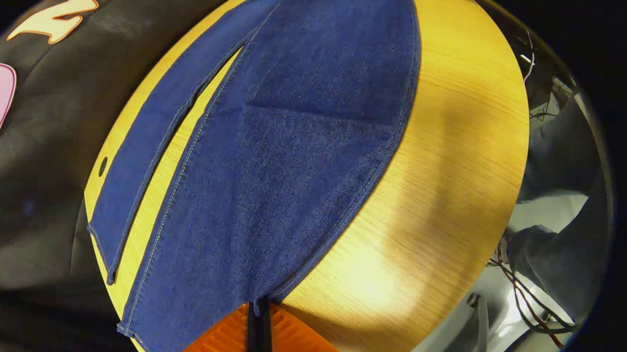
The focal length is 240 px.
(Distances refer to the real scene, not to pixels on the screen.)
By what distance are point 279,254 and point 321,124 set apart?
9.4cm

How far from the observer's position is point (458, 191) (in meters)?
0.100

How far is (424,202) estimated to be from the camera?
106 mm

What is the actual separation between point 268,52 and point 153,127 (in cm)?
19.5

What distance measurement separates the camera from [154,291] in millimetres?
149

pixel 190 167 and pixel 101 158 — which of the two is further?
pixel 101 158

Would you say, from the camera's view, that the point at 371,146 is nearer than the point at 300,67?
Yes

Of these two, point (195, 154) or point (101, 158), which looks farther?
point (101, 158)

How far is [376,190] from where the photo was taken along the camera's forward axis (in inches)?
4.62

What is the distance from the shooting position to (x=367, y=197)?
11.7 cm

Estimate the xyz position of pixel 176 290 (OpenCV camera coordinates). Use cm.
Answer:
(-10.8, 10.2, 14.1)

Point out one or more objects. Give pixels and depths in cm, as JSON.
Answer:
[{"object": "round wooden table", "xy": [456, 166], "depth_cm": 10.5}]

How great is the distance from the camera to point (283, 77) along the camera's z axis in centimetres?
17.6

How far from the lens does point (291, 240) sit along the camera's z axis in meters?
0.124

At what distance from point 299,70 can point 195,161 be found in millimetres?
125

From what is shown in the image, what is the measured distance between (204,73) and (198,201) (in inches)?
8.05

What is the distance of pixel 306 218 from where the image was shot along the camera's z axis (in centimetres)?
12.5

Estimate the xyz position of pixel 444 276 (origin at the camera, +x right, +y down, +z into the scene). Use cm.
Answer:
(6.5, 4.8, 8.8)
